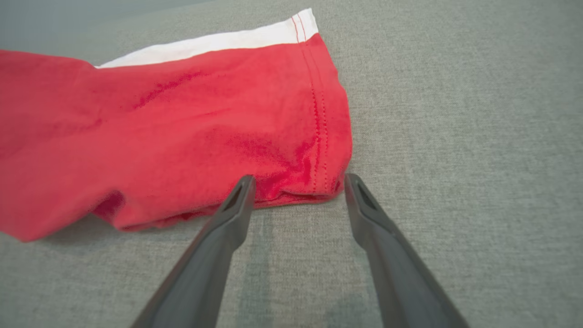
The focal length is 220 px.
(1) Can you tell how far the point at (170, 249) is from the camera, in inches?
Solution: 4.7
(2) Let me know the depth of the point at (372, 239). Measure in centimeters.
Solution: 7.8
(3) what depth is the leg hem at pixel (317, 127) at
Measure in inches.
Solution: 4.5
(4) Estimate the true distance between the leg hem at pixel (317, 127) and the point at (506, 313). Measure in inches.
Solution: 4.6
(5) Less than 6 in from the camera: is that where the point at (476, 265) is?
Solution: yes
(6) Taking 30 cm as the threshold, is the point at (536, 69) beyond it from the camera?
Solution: no
